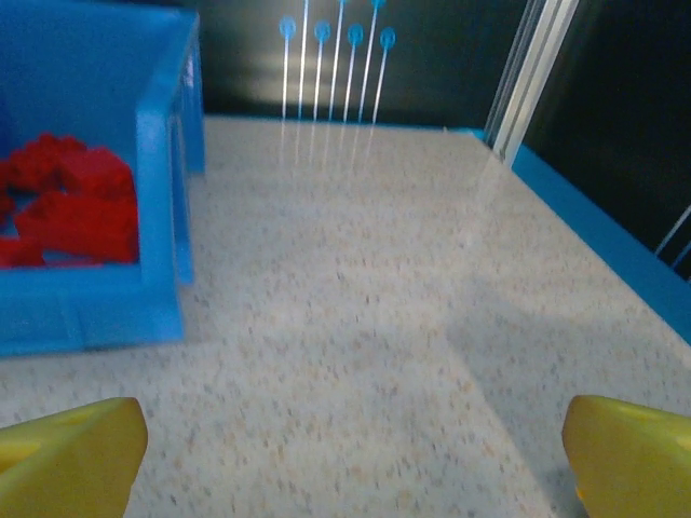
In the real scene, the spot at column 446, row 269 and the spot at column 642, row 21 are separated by 30.8 cm, point to point.
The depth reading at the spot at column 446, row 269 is 29.3 cm.
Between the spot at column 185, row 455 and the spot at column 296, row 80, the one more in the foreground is the spot at column 185, row 455.
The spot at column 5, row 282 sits 15.8 cm from the camera.
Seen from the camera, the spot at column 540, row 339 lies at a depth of 25.1 cm.
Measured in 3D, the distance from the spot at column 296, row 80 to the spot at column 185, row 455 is 41.8 cm.
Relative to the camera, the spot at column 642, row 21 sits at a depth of 37.6 cm.
